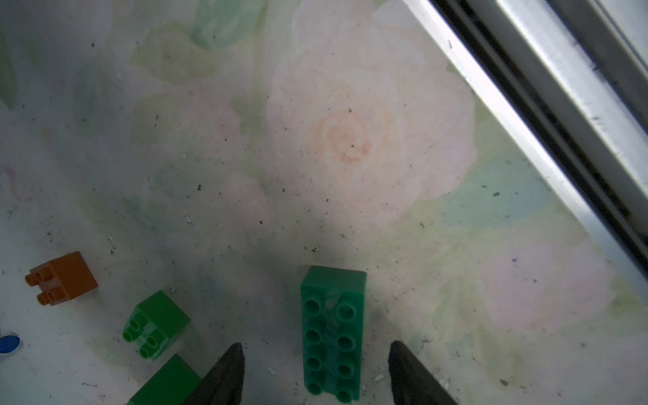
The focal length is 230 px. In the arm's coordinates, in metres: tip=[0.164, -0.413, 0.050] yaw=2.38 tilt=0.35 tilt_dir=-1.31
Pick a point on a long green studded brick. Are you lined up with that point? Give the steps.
Long green studded brick: at (331, 332)
Where the gripper would land: (323, 326)
Error right in the picture ≈ 0.003 m
Error up in the picture ≈ -0.004 m
Picture right, in the arm's axes = (cos(yaw), sin(yaw)) = (cos(2.38), sin(2.38)) = (-0.724, 0.690)
Picture up, in the arm's axes = (-sin(yaw), cos(yaw)) = (-0.690, -0.724)
Move = error right · picture right + error up · picture up = 0.003 · (-0.724, 0.690) + (-0.004) · (-0.690, -0.724) = (0.001, 0.005) m
Goal = tip + move = (0.164, -0.413) + (0.001, 0.005) = (0.165, -0.408) m
Length of the move = √(0.001² + 0.005²) = 0.005 m
Lined up (within 0.02 m)? 0.005 < 0.02, so yes
